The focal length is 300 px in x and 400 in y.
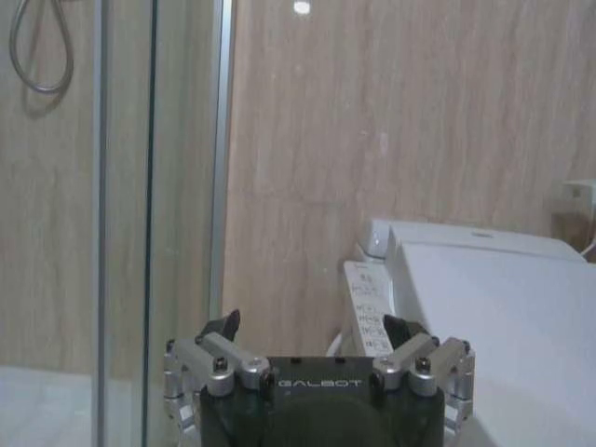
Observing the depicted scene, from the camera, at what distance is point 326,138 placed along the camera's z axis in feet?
2.516

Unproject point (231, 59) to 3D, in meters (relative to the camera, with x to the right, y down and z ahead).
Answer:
(-0.166, -0.320, 0.755)

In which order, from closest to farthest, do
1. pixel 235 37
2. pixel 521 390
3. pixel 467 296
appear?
pixel 521 390 → pixel 467 296 → pixel 235 37

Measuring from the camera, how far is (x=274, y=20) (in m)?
0.761

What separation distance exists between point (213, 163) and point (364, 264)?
407 millimetres

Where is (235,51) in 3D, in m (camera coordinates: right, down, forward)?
(-0.159, -0.337, 0.762)

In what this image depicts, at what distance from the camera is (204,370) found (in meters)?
0.119

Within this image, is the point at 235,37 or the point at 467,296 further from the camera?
the point at 235,37

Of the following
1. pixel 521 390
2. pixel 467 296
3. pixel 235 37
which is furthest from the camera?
pixel 235 37

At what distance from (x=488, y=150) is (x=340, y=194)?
414 mm

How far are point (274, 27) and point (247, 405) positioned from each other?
784mm

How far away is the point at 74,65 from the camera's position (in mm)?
751

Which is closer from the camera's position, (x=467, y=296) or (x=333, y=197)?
(x=467, y=296)

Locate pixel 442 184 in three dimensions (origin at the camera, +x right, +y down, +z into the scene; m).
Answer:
(0.385, -0.087, 0.791)

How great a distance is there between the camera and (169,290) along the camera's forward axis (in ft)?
2.097

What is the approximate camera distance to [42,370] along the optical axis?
2.568ft

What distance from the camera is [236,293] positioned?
2.513 ft

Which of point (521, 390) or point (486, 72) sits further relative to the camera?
point (486, 72)

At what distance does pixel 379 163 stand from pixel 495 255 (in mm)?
322

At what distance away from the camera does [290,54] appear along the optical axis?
76.3 cm

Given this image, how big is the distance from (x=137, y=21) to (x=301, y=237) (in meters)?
0.487

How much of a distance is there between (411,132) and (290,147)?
31.7cm

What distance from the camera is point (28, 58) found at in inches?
29.47
